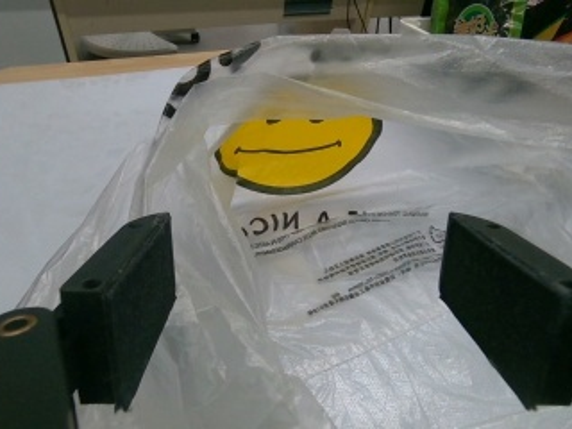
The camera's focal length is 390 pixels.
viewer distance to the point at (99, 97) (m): 0.364
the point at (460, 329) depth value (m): 0.214
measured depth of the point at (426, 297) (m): 0.228
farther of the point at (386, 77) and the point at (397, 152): point at (397, 152)
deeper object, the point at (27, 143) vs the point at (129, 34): point at (129, 34)
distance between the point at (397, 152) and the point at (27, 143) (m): 0.300
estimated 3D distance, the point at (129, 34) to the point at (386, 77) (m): 1.818
